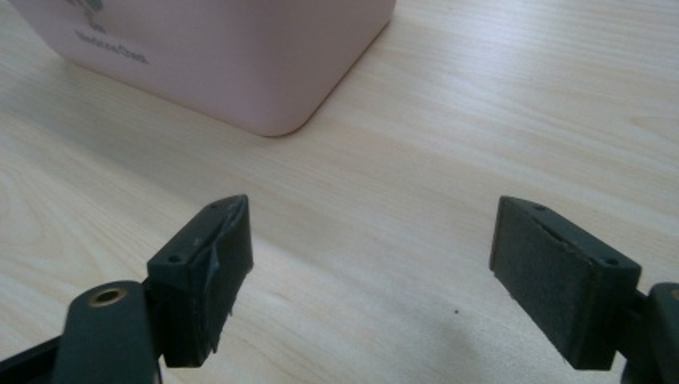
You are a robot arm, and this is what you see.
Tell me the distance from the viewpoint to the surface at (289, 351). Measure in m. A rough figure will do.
About 0.13m from the camera.
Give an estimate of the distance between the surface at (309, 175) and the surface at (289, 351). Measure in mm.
About 79mm, straight-line.
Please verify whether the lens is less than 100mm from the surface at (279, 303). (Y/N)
N
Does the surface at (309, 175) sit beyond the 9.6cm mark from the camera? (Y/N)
Y
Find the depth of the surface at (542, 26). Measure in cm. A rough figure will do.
Somewhere near 21cm.
